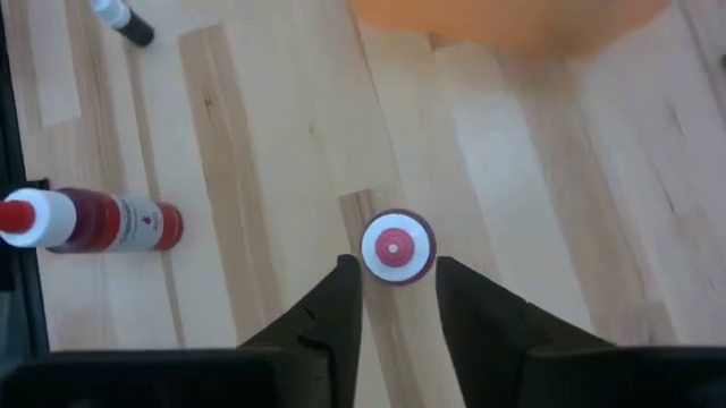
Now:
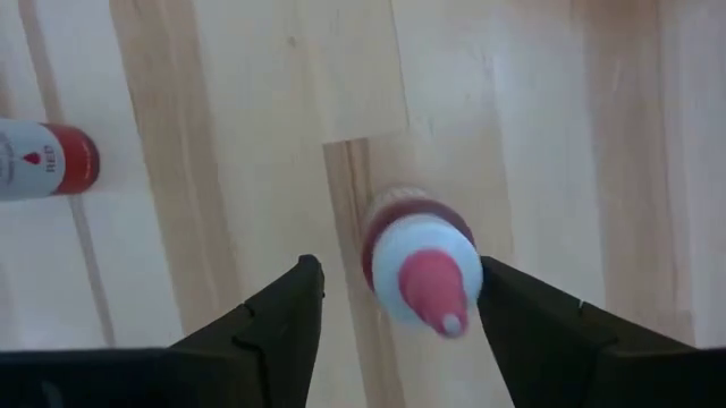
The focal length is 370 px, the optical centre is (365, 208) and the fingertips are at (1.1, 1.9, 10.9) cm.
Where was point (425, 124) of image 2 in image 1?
[413, 179]
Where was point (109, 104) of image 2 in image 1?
[191, 186]
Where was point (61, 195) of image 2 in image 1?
[156, 251]
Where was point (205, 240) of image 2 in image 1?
[256, 277]
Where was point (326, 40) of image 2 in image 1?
[335, 126]
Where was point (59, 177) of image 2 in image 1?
[159, 235]
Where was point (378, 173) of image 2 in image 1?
[380, 215]
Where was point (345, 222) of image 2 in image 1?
[359, 253]
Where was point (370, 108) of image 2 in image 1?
[369, 168]
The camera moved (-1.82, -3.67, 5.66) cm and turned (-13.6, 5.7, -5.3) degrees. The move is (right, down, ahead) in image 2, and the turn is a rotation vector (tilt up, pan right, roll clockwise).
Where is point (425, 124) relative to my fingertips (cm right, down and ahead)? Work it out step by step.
Same point in image 1: (413, 179)
Lens distortion: small
Without the rotation = (413, 179) rotated by (13.6, -5.7, 5.3) degrees = (384, 91)
Disparity in x = 384 - 425 = -41 px
Pixels from centre = 384 - 365 = 19 px
Depth = (focal length · move right - pixels from centre · move ahead) / disparity = (370 · (-1.82) - 19 · 5.66) / (-41) = (-673.4 - 107.54) / (-41) = -780.94 / (-41) = 19.0 cm
Right of the camera = (x - centre x) · depth / focal length = (425 - 365) · 19.0 / 370 = 3.1 cm
Down from the camera = (y - centre y) · depth / focal length = (124 - 208) · 19.0 / 370 = -4.3 cm
From the fingertips = (right, down, depth) - fingertips = (3.1, -4.3, 19.0) - (1.1, 1.9, 10.9) = (2.0, -6.2, 8.1) cm
Between the fingers? no
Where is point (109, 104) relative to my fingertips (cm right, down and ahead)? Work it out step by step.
Same point in image 1: (191, 186)
Lens distortion: small
Without the rotation = (191, 186) rotated by (13.6, -5.7, 5.3) degrees = (141, 71)
Disparity in y = 71 - 104 = -33 px
Pixels from centre = 71 - 208 = -137 px
Depth = (focal length · move down - pixels from centre · move ahead) / disparity = (370 · (-3.67) - (-137) · 5.66) / (-33) = (-1357.9 - (-775.42)) / (-33) = -582.48 / (-33) = 17.7 cm
Right of the camera ≈ -12.4 cm
Down from the camera ≈ -5.0 cm
From the fingertips = (right, down, depth) - fingertips = (-12.4, -5.0, 17.7) - (1.1, 1.9, 10.9) = (-13.5, -6.9, 6.8) cm
Between the fingers? no
